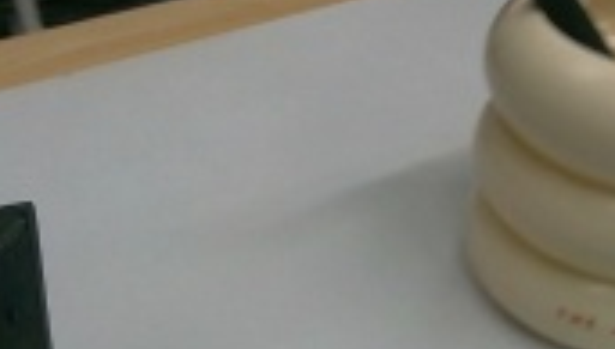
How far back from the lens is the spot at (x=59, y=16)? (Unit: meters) 1.905
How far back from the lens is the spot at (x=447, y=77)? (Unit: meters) 0.393
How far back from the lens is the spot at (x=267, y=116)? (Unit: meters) 0.365
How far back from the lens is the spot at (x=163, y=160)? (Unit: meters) 0.338
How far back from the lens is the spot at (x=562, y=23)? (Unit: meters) 0.220
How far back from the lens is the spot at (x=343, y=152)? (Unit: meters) 0.341
